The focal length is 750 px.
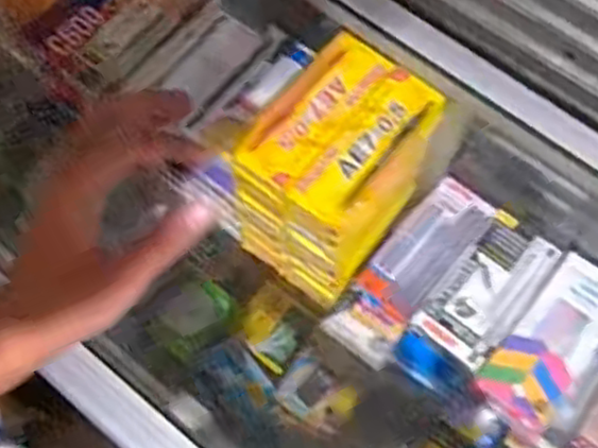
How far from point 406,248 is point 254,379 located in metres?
0.29

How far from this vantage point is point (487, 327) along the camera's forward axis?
64.5 centimetres

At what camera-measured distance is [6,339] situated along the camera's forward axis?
383 mm

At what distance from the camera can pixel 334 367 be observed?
0.90 m

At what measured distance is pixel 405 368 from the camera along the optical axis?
0.68 m

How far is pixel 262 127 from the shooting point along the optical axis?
606 millimetres

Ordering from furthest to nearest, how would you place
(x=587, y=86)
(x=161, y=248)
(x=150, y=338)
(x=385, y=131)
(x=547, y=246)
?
(x=587, y=86) > (x=150, y=338) > (x=547, y=246) > (x=385, y=131) > (x=161, y=248)

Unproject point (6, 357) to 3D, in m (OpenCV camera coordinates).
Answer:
(-0.151, 0.069, 0.385)

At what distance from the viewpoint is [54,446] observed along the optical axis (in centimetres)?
129.3

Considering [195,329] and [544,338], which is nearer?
[544,338]

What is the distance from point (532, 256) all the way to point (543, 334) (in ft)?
0.23

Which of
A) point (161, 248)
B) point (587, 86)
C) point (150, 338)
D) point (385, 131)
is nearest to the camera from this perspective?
point (161, 248)

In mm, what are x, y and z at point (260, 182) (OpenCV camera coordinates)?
(-31, -34, 603)

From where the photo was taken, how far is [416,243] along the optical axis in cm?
67.4

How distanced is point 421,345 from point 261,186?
0.656 ft

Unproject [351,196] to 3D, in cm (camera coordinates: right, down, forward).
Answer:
(4.1, -2.1, 58.5)

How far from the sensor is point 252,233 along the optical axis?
0.71m

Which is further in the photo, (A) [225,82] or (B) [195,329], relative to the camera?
(B) [195,329]

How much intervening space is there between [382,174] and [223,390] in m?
0.41

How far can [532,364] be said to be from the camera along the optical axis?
0.62 m

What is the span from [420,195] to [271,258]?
15.3 centimetres

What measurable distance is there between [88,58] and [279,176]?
0.27 metres

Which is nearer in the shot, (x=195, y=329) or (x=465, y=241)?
(x=465, y=241)
